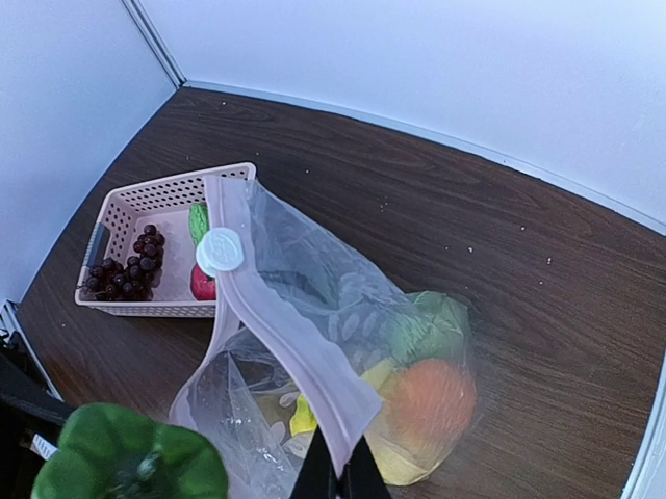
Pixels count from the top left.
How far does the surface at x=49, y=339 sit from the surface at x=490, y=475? Close to 30.3 inches.
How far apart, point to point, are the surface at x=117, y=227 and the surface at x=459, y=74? Roughly 23.5 inches.
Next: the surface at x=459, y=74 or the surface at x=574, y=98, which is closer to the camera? The surface at x=574, y=98 is closest.
